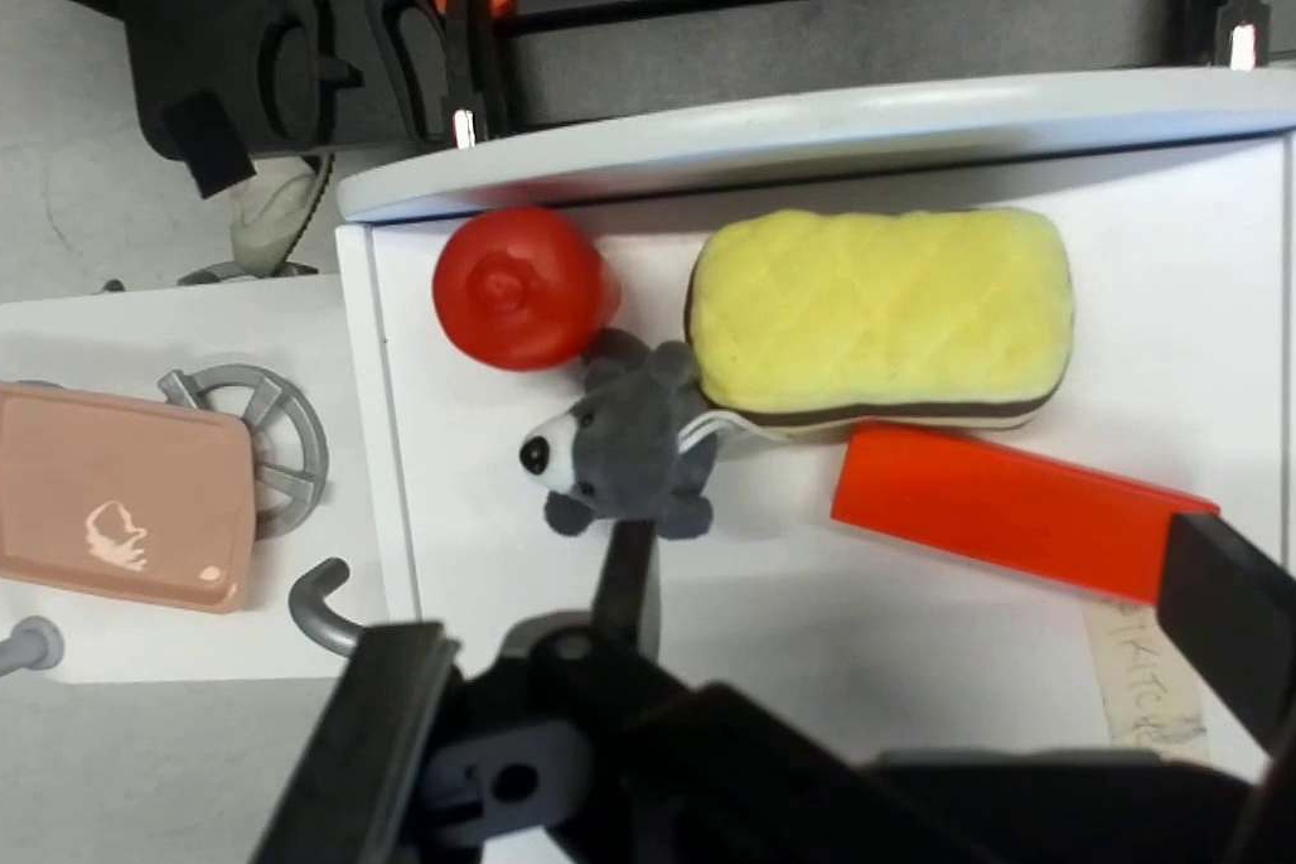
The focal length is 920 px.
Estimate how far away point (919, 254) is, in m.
0.199
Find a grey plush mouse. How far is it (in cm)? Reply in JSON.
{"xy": [634, 435], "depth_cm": 20.5}
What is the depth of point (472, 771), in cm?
11.1
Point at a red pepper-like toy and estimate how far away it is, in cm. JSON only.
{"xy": [516, 291], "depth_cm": 20.7}
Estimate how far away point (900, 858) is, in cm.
7.3
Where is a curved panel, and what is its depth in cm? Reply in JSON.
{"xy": [851, 125], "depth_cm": 18.9}
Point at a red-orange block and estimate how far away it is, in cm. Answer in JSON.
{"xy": [1014, 505], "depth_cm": 23.3}
